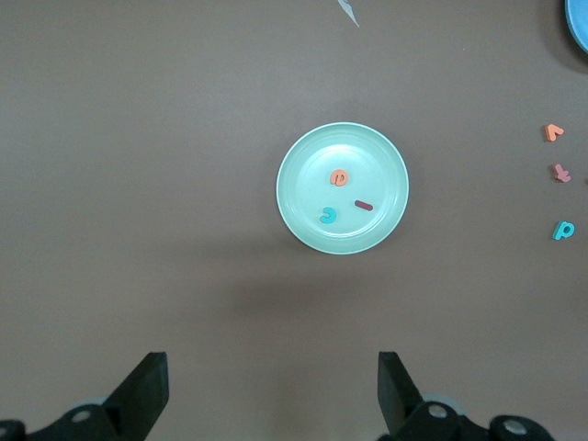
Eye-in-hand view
- camera depth of the spot at pixel (177, 329): 59.1 cm
- the spot at pixel (28, 391) range from camera: 60.7 cm
- the spot at pixel (477, 152) depth estimate: 54.8 cm
